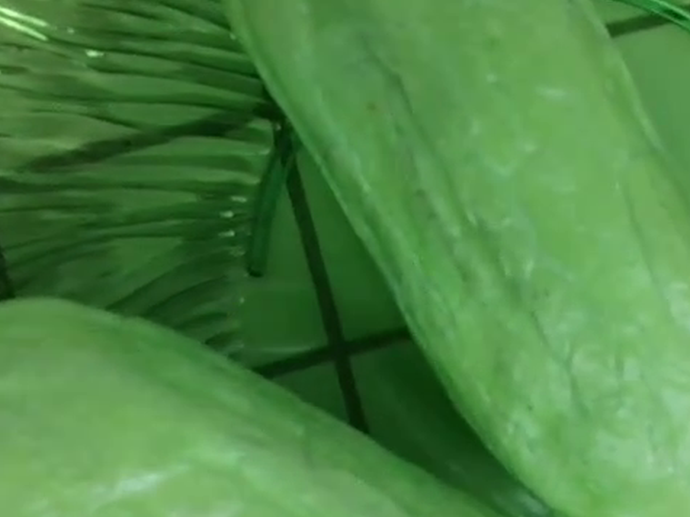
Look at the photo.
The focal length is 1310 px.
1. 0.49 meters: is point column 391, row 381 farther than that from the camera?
No.
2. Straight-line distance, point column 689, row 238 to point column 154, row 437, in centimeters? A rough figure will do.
7 centimeters.
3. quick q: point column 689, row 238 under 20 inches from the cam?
Yes.
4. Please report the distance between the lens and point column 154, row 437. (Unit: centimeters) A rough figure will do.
16 centimeters.
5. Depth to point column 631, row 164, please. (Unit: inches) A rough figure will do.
7 inches.
